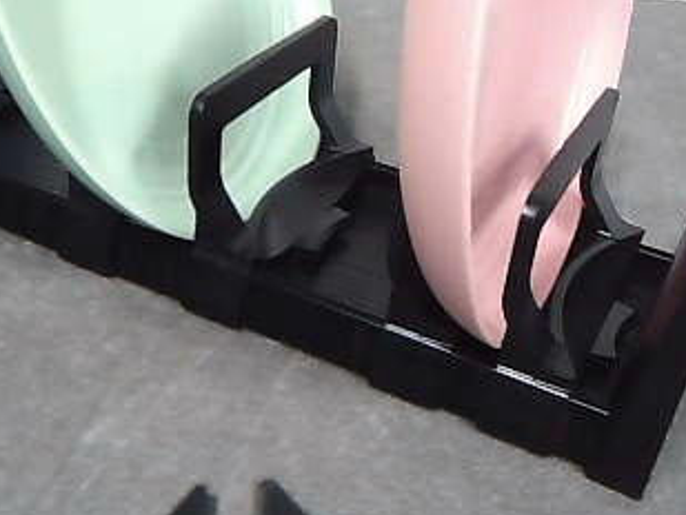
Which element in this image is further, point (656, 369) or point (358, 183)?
point (358, 183)

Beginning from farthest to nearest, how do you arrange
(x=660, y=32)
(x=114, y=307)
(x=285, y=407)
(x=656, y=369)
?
(x=660, y=32)
(x=114, y=307)
(x=285, y=407)
(x=656, y=369)

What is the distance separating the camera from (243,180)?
397 mm

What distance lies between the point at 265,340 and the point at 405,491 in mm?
78

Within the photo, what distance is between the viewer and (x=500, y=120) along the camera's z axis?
1.214 ft

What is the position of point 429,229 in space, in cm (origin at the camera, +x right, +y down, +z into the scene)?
(2.2, -0.7, 26.6)

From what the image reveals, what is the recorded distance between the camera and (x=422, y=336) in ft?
1.034

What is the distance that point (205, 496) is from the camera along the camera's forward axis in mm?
118

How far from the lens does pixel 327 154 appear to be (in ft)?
1.353

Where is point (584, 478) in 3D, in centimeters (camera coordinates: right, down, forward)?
(7.2, 6.6, 30.9)

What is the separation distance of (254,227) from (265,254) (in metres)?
0.010

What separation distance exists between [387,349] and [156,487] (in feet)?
0.285

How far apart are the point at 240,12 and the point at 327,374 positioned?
17.0 centimetres

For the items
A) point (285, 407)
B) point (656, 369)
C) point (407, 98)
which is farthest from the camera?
point (285, 407)

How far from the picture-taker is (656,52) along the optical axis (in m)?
0.636

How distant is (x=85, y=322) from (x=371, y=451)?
108 millimetres

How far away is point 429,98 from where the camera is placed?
244 millimetres

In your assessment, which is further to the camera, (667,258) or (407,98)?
(667,258)

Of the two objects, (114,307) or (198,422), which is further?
(114,307)

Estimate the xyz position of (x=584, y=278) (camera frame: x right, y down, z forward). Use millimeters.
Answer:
(83, 7, 359)

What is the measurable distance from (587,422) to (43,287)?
0.187 meters

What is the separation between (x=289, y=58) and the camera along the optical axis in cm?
37.0

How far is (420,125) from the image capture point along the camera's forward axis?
0.817 feet
